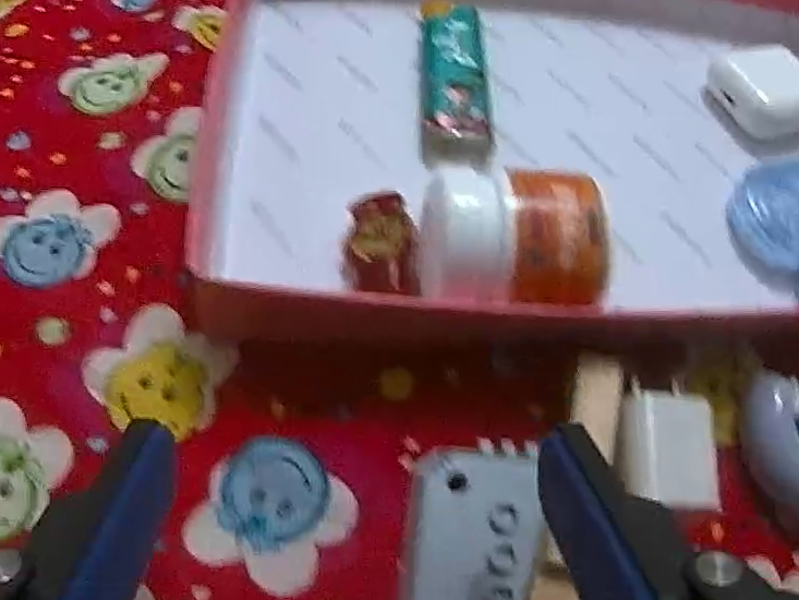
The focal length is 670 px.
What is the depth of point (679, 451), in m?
0.139
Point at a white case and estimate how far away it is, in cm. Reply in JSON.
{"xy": [769, 90], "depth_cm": 22.1}
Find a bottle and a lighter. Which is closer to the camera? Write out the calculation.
Bottle: pixel (518, 237), depth ≈ 15.1 cm
Lighter: pixel (455, 73), depth ≈ 22.4 cm
Compare the depths: 15.1 < 22.4
Closer: bottle
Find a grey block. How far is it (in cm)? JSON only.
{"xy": [474, 589], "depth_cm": 13.6}
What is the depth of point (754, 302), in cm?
18.9
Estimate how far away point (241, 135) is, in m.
0.217
